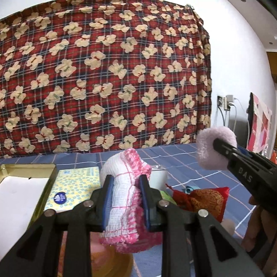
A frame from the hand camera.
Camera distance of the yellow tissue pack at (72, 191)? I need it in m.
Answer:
0.176 m
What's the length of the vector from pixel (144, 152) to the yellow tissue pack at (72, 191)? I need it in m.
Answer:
0.380 m
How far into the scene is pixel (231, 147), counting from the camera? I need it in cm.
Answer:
14.6 cm
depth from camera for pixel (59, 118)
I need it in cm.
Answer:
40.8 cm
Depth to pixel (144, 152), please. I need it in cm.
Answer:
53.2 cm
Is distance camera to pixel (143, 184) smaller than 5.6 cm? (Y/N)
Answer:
N
